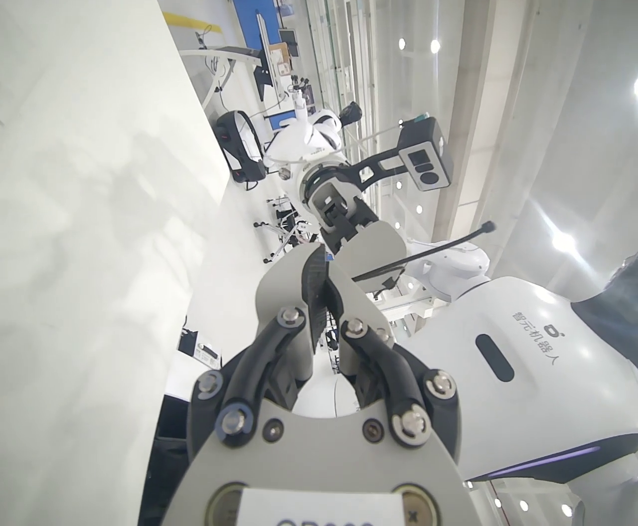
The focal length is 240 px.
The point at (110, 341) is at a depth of 20 centimetres.
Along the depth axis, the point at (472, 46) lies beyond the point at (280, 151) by 281 centimetres.
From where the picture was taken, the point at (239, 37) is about 393 centimetres away.
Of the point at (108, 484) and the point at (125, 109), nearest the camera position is the point at (108, 484).
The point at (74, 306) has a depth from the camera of 17 centimetres.
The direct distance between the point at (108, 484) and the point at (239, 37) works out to 574 centimetres.
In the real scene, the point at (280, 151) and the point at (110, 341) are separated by 27 centimetres, point to point.
